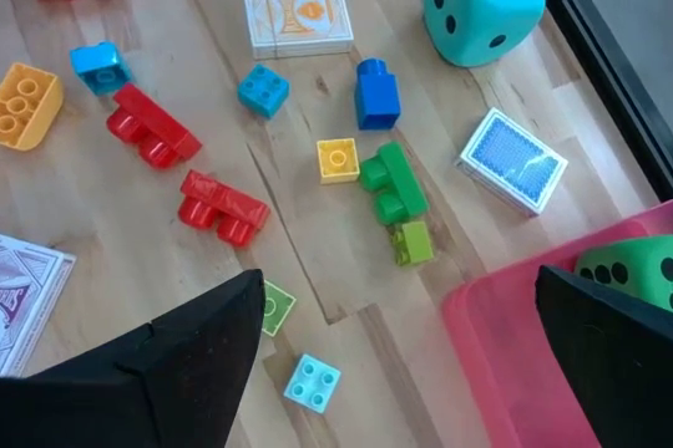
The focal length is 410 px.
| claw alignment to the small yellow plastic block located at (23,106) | Left: 27.7 cm; up: 3.0 cm. |
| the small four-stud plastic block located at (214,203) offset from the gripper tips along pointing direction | 19.1 cm. |
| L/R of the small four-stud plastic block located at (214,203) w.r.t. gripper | Left. |
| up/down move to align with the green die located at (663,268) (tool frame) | Down: 8.2 cm. |
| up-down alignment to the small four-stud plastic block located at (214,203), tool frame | Down: 3.8 cm. |
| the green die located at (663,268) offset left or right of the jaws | Right: 20.6 cm. |
